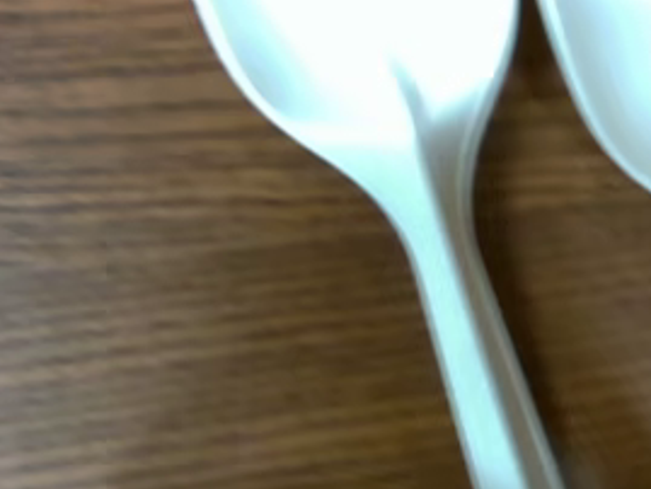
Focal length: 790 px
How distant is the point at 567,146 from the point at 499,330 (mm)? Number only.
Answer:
26
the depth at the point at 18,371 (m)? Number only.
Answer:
0.103
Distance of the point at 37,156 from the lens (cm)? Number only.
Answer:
10.4
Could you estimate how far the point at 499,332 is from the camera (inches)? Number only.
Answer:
3.9
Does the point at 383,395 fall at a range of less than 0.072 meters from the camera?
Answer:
No
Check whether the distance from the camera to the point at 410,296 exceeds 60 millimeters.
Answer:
Yes
